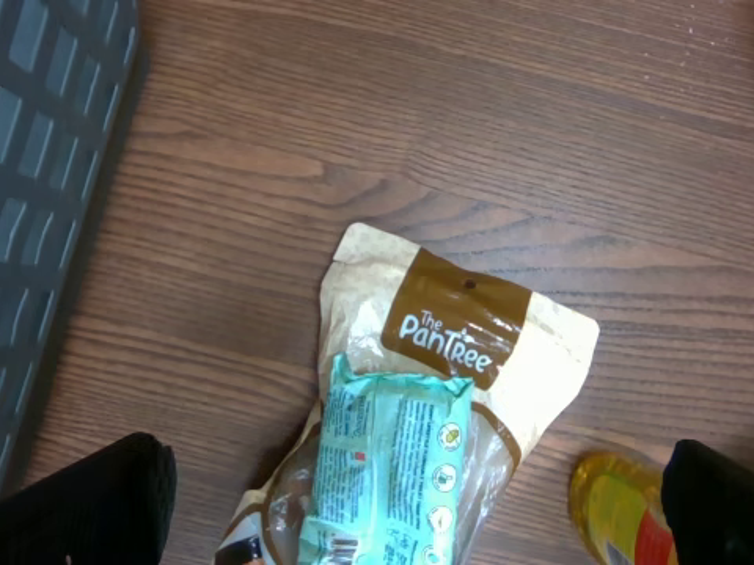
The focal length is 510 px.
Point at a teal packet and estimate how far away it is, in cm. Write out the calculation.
Location: (382, 517)
Edges: (318, 458), (463, 477)
Apparent span = √((463 − 318)² + (477 − 458)²) = 146 px
True span ≈ 7.1 cm
Distance from the camera = focal length × true span ÷ apparent span = 510 × 7.1 ÷ 146 = 24.8 cm
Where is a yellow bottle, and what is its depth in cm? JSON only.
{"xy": [616, 507], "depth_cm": 25.3}
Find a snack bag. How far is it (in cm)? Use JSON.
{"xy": [428, 319], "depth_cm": 27.1}
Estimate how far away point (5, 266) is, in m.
0.204
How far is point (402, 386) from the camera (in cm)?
24.8
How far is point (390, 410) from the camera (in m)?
0.244
